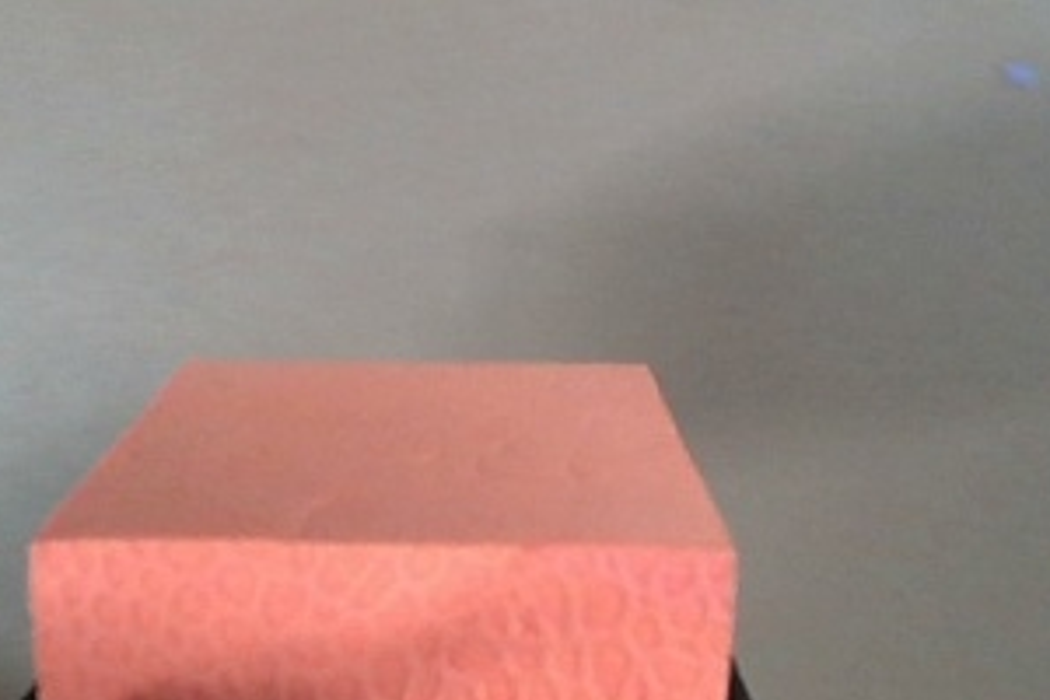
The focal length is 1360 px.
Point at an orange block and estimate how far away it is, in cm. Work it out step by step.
Position in the image: (390, 621)
Opposite edges: (40, 684), (726, 684)
Apparent size = 726 - 40 = 686 px
Physical size: about 5.9 cm
Depth = focal length * physical size / apparent size = 1360 * 5.9 / 686 = 11.7 cm
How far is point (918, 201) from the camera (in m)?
0.281
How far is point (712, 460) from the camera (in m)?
0.284
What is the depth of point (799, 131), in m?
0.281
